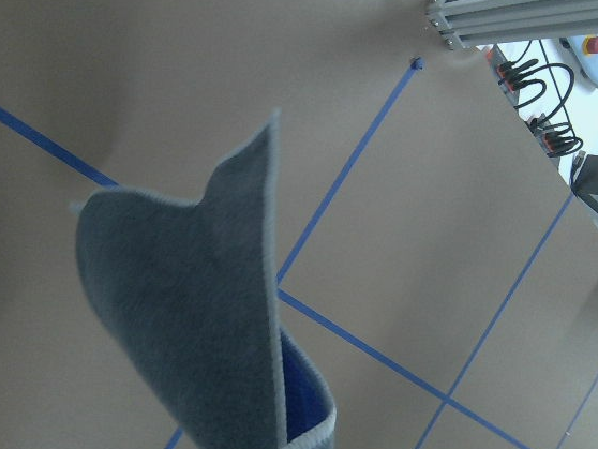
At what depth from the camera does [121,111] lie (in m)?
0.45

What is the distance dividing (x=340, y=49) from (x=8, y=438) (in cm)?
52.2

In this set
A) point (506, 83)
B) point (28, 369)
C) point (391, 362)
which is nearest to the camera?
point (28, 369)

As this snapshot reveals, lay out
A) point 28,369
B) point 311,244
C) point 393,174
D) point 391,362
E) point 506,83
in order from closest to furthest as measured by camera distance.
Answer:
point 28,369
point 311,244
point 393,174
point 391,362
point 506,83

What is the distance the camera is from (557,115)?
0.89 metres

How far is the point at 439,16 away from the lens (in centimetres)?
59.1

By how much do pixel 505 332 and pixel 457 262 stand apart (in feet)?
0.64

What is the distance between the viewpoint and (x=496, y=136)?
2.350ft

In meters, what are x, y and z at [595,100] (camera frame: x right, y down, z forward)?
(0.565, -0.237, 0.973)

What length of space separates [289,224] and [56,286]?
0.827ft

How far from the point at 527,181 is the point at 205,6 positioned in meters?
0.55

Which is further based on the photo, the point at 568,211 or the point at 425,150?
the point at 568,211

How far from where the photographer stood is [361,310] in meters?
0.66

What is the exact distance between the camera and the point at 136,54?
450mm

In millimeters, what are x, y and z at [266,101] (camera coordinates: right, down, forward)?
(-34, -129, 525)

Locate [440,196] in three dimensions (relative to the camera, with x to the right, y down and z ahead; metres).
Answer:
(0.193, -0.038, 0.686)

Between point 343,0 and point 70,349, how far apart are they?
0.46 metres

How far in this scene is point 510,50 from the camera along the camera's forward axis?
777 millimetres

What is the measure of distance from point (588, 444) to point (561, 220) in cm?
57.1

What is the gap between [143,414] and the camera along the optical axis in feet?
1.73

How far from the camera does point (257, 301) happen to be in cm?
21.2

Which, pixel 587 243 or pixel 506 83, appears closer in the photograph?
pixel 506 83
